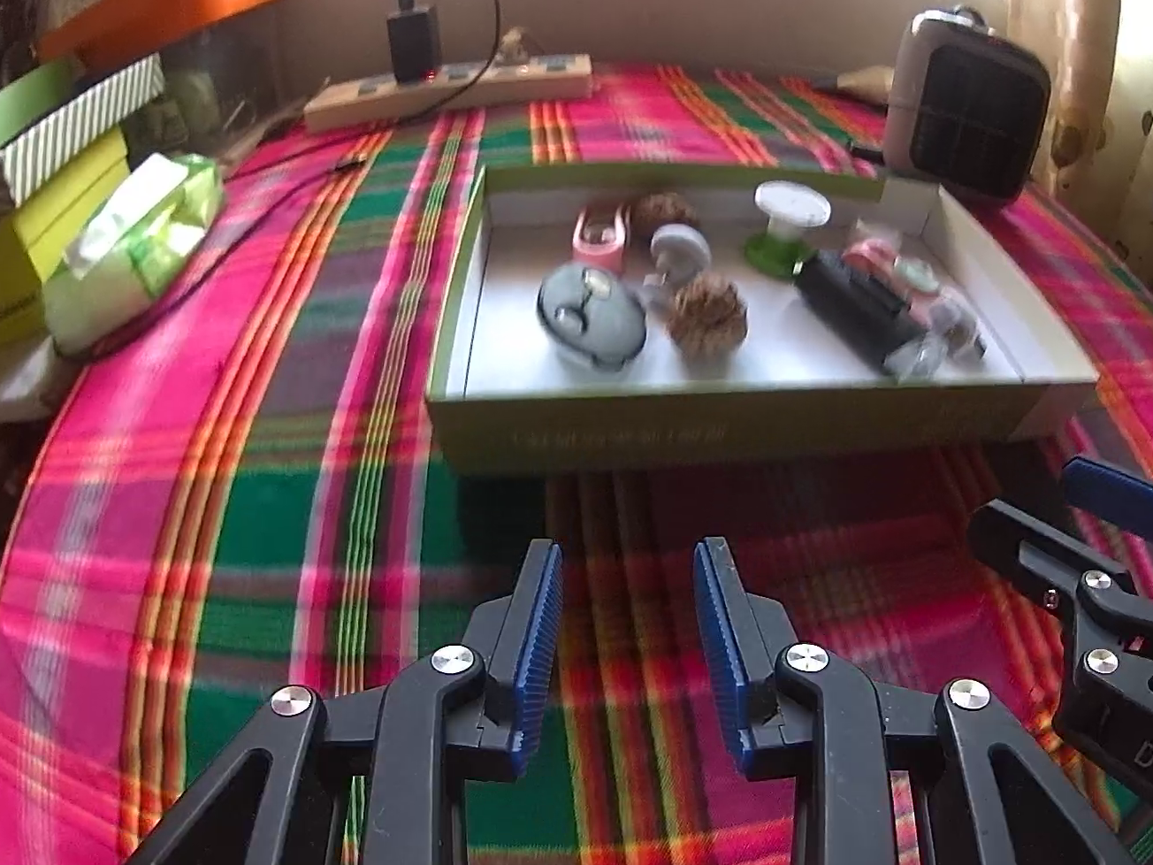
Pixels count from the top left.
[request] Please report the distance between the lens and the shallow box at column 509, row 407.
[reply] Around 13.4 cm.
[request] Any idea how wide the walnut at column 706, row 323 is?
[reply] Close to 2.7 cm.
[request] how far away is the shallow box at column 509, row 407 from the walnut at column 706, row 323
[reply] About 7.5 cm apart.
